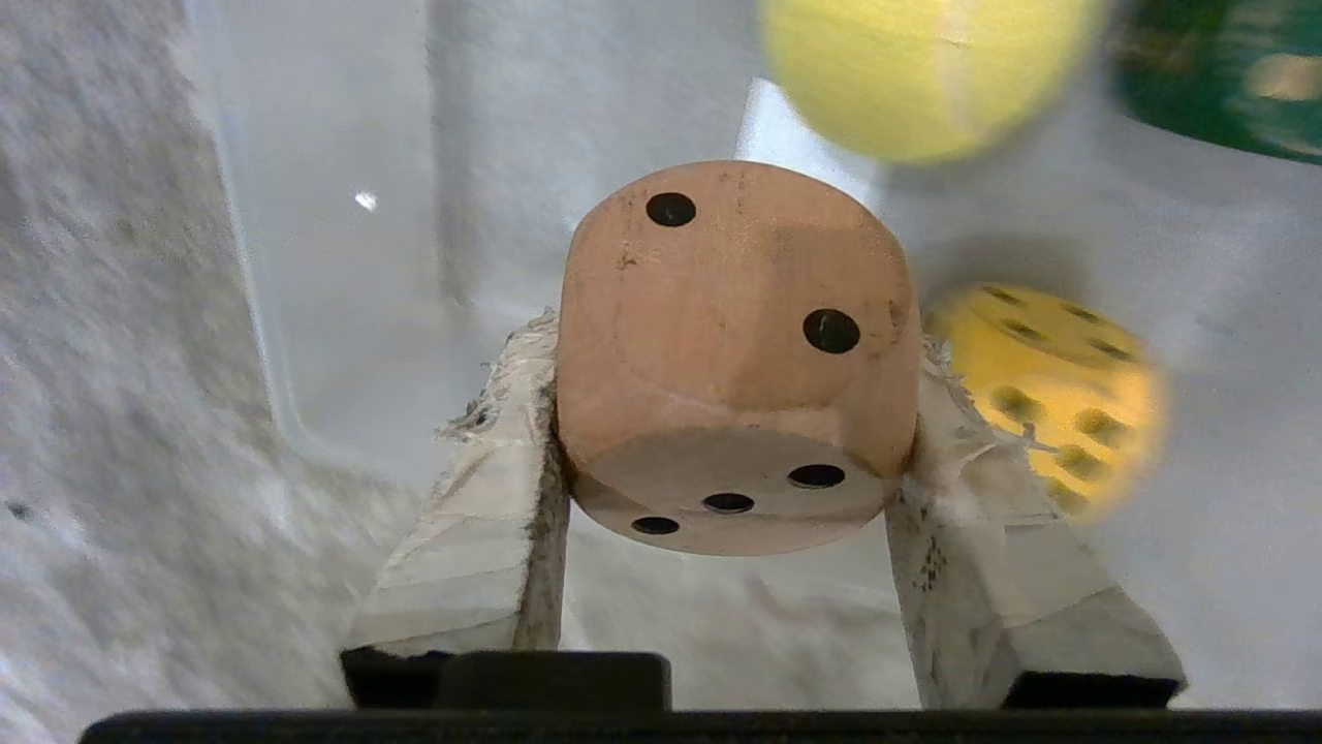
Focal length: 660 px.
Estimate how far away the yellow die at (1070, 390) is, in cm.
17.4
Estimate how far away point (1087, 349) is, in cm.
16.8
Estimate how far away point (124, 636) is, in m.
0.437
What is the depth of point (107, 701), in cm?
48.7
